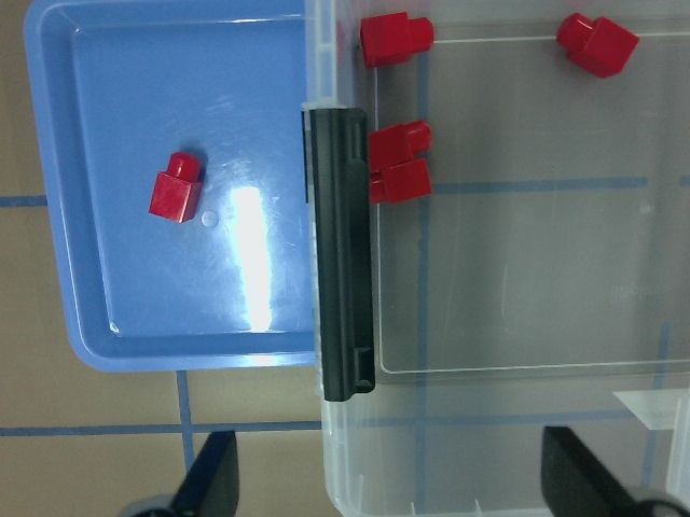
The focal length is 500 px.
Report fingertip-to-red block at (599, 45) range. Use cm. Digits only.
36.4
